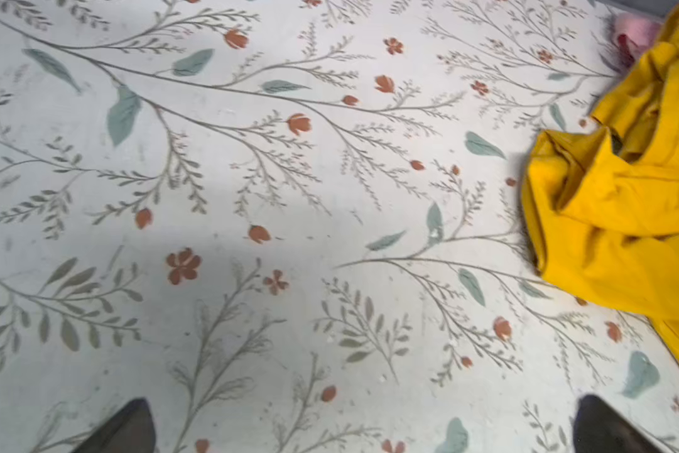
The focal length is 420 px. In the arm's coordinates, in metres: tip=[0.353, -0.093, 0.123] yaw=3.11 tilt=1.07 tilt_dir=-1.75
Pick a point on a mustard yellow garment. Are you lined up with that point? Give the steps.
Mustard yellow garment: pixel (661, 225)
Going straight down, the gripper lands at: (291, 452)
Error right in the image ≈ 0.245 m
Error up in the image ≈ 0.129 m
Image right, in the arm's axes = (cos(yaw), sin(yaw)) = (cos(3.11), sin(3.11)) = (-1.000, 0.032)
Image up, in the arm's axes = (-sin(yaw), cos(yaw)) = (-0.032, -1.000)
Move = error right · image right + error up · image up = 0.245 · (-1.000, 0.032) + 0.129 · (-0.032, -1.000) = (-0.249, -0.121) m
New position = tip + move = (0.353, -0.093) + (-0.249, -0.121) = (0.104, -0.214) m
Distance to move = √((-0.249)² + (-0.121)²) = 0.277 m
Lined up (within 0.02 m)? 0.277 ≥ 0.02, so no
